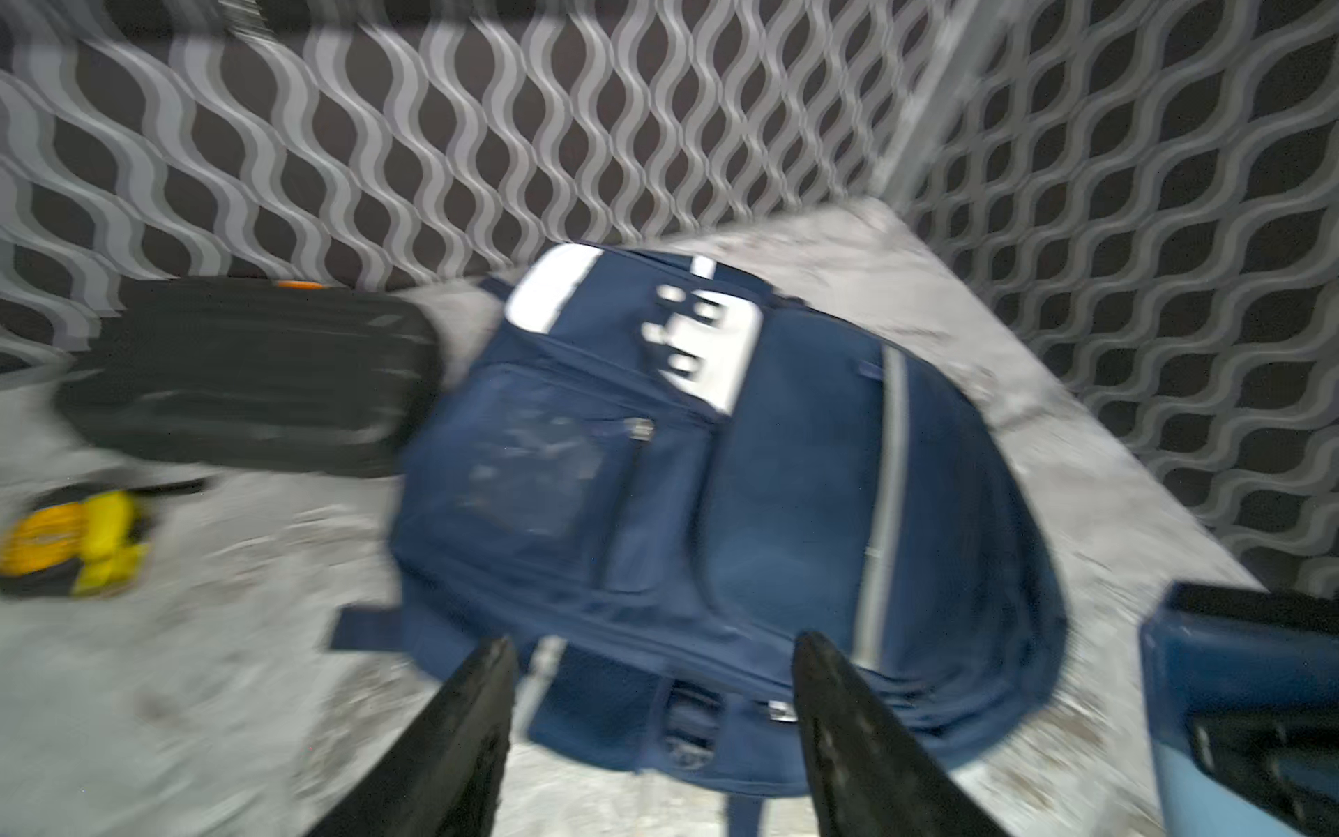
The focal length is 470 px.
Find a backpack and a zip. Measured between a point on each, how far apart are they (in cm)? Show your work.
Backpack: at (699, 475), depth: about 30.6 cm
Zip: at (639, 425), depth: about 32.4 cm
Offset across the image: about 5.0 cm
Depth offset = 32.4 - 30.6 = 1.8 cm
Straight-line distance = sqrt(offset across the image^2 + depth offset^2) = sqrt(5.0^2 + 1.8^2) = 5.3 cm
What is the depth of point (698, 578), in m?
0.273
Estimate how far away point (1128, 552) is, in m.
0.420
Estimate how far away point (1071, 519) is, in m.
0.433
